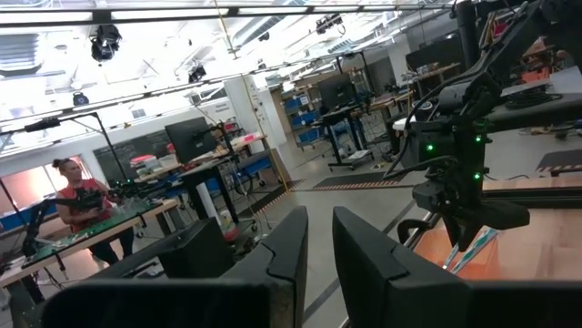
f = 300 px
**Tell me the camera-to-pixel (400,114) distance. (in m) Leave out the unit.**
5.1

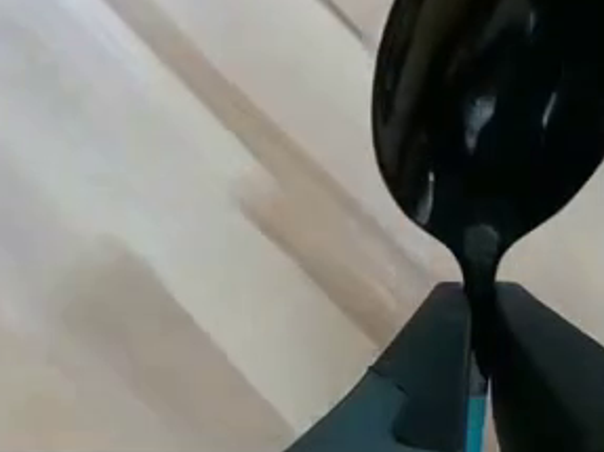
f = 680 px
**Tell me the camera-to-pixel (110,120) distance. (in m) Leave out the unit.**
0.2

